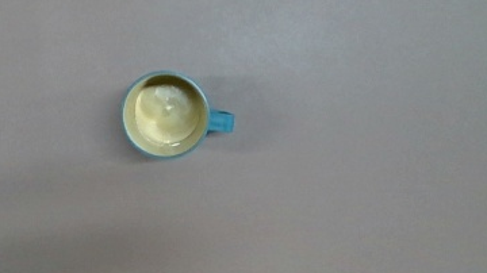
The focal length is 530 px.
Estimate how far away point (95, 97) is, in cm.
58.2
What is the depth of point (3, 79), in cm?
58.2
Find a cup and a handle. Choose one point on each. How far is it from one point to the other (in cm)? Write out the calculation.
Cup: pixel (168, 116), depth ~ 56.9 cm
Handle: pixel (219, 119), depth ~ 55.1 cm
Gap across the image ~ 5.4 cm
Depth gap = 56.9 - 55.1 = 1.8 cm
Total distance = sqrt(gap across the image**2 + depth gap**2) = sqrt(5.4**2 + 1.8**2) = 5.7 cm
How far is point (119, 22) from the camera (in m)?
0.57
